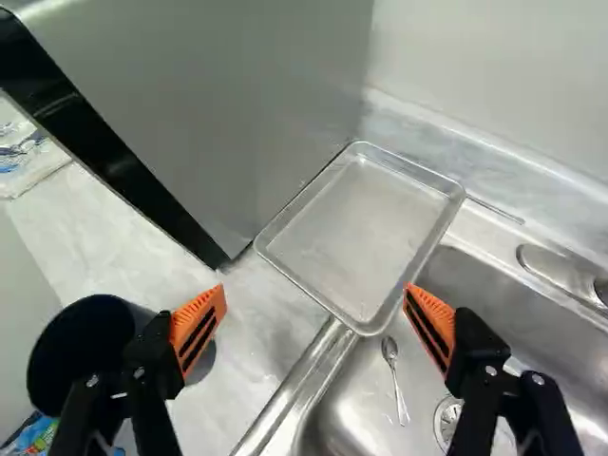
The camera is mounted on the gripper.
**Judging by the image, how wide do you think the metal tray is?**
234 mm

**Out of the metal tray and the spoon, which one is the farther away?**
the spoon

